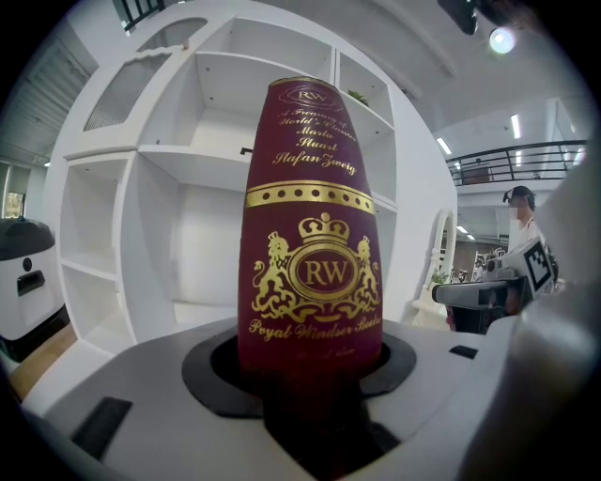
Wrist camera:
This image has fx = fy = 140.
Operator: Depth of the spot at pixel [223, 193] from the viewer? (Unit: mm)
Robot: 454 mm.
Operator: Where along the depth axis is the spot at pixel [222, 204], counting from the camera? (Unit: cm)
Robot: 45.8 cm.
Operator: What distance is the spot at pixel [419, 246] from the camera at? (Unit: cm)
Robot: 87.9 cm.
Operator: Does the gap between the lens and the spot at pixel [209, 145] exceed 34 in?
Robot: No.
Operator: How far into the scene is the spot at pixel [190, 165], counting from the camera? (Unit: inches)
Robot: 9.7 in.
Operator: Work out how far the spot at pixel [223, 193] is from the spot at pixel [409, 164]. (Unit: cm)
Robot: 109.6 cm.
